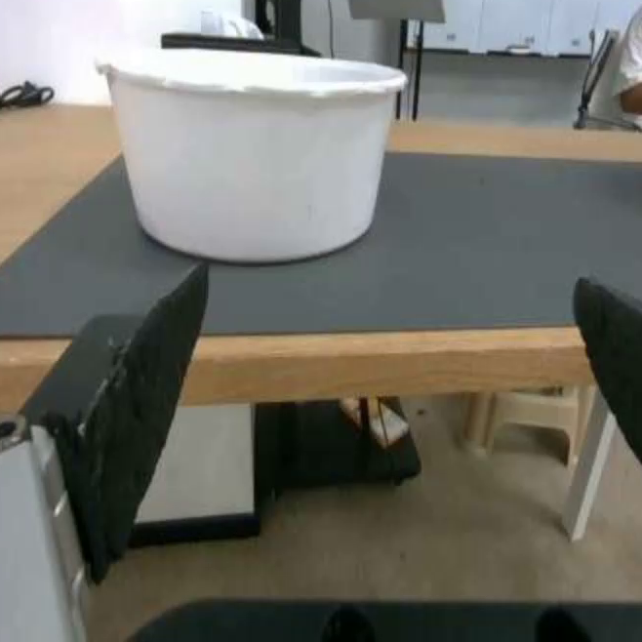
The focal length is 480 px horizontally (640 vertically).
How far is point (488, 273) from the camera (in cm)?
36.2
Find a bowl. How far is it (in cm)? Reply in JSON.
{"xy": [251, 148], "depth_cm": 29.8}
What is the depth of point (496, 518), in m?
1.25
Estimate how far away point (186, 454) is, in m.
1.07
